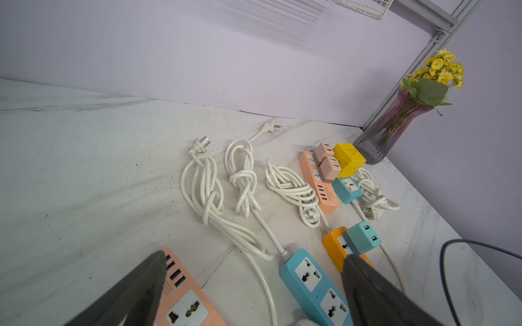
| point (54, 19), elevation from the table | 132 millimeters |
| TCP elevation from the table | 202 millimeters |
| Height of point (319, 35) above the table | 245 millimeters |
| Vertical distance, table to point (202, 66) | 108 millimeters |
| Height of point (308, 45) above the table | 217 millimeters |
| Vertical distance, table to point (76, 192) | 0 millimeters |
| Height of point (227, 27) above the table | 200 millimeters |
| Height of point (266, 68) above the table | 138 millimeters |
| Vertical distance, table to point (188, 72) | 87 millimeters |
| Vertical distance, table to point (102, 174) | 0 millimeters |
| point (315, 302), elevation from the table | 27 millimeters |
